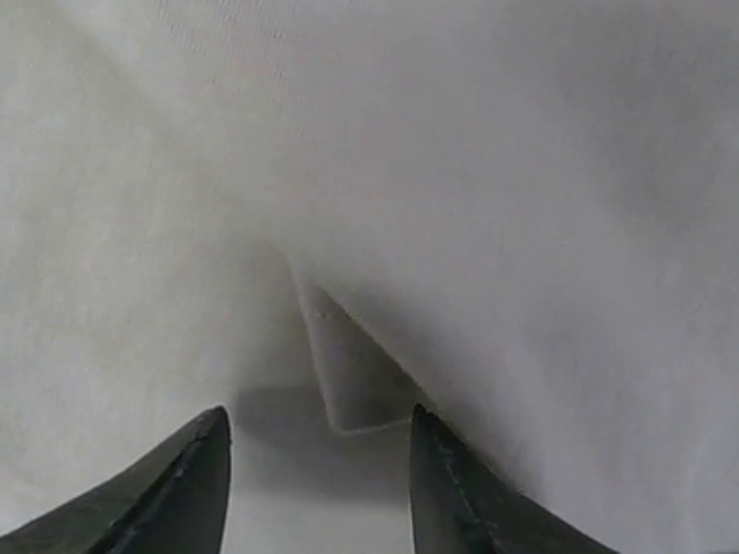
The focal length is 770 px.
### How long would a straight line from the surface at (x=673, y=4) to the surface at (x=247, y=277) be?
Around 9.0 cm.

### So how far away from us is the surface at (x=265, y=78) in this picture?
About 13.5 cm.

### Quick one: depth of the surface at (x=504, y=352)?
15.8 cm or so.

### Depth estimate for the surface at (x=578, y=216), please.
It's about 14.9 cm away.

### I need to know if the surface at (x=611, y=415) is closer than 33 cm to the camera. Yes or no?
yes

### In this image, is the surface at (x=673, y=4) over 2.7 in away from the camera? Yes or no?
yes

